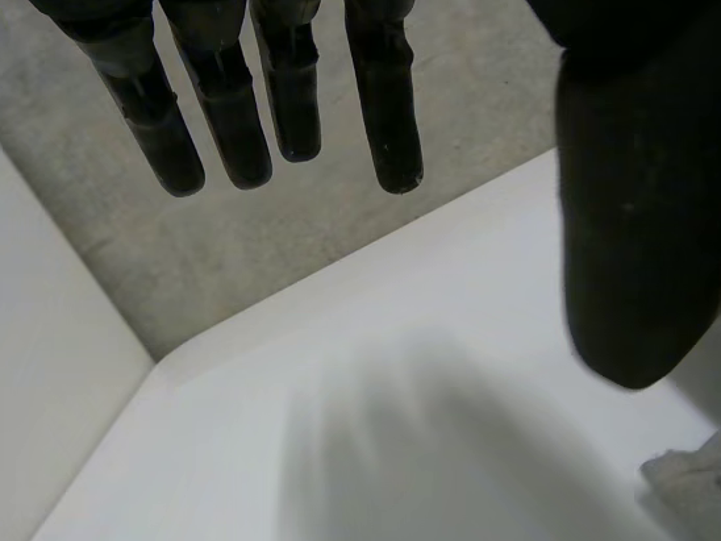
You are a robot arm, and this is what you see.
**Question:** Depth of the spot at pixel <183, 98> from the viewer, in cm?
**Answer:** 53.2 cm.

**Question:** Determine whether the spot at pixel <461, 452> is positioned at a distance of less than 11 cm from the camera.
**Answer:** No.

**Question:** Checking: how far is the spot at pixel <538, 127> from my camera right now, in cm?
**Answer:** 56.6 cm.

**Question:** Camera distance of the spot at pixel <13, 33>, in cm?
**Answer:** 50.7 cm.

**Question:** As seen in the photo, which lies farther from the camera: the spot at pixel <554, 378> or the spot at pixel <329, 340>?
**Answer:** The spot at pixel <329, 340>.

